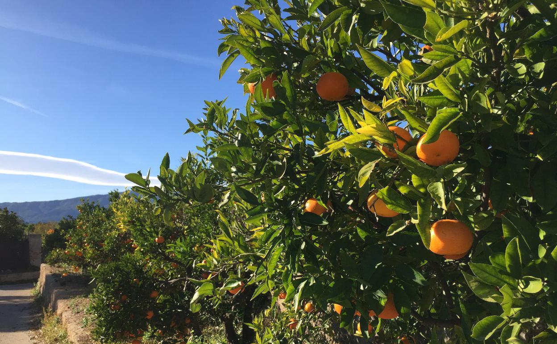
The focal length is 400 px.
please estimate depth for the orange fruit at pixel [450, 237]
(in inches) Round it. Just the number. 28
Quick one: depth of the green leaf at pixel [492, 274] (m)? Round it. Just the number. 0.65
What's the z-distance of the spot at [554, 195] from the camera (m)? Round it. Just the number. 0.69
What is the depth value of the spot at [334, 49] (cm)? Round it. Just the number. 88
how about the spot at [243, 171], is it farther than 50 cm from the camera Yes.
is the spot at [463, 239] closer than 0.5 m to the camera No.
